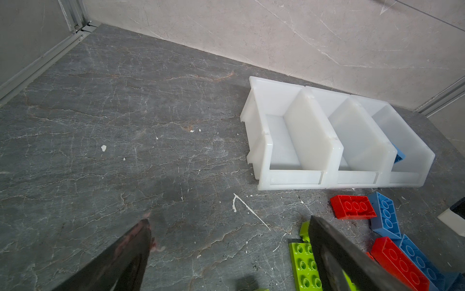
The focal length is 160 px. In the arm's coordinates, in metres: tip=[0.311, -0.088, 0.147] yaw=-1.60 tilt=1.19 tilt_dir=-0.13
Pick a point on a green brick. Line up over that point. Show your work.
Green brick: pixel (307, 281)
Where the gripper would land: (203, 261)
Offset right in the picture ≈ 0.128 m
Offset up in the picture ≈ -0.017 m
Picture right, in the arm's axes = (cos(yaw), sin(yaw)) = (cos(-1.60), sin(-1.60)) = (-0.029, -1.000)
Picture up, in the arm's axes = (-sin(yaw), cos(yaw)) = (1.000, -0.029)
Move = offset right × picture right + offset up × picture up = 0.128 × (-0.029, -1.000) + (-0.017) × (1.000, -0.029) = (-0.021, -0.128) m
Target = tip + move = (0.311, -0.088) + (-0.021, -0.128) = (0.290, -0.216) m
Distance to move = √((-0.021)² + (-0.128)²) = 0.130 m
Lined up before the move (within 0.02 m)? 0.130 ≥ 0.02, so no
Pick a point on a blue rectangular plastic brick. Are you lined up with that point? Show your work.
Blue rectangular plastic brick: pixel (385, 225)
Where the gripper would land: (203, 261)
Offset right in the picture ≈ 0.290 m
Offset up in the picture ≈ 0.046 m
Picture right, in the arm's axes = (cos(yaw), sin(yaw)) = (cos(-1.60), sin(-1.60)) = (-0.029, -1.000)
Picture up, in the arm's axes = (-sin(yaw), cos(yaw)) = (1.000, -0.029)
Move = offset right × picture right + offset up × picture up = 0.290 × (-0.029, -1.000) + 0.046 × (1.000, -0.029) = (0.038, -0.291) m
Target = tip + move = (0.311, -0.088) + (0.038, -0.291) = (0.349, -0.379) m
Distance to move = √(0.038² + (-0.291)²) = 0.293 m
Lined up (within 0.02 m)? 0.293 ≥ 0.02, so no
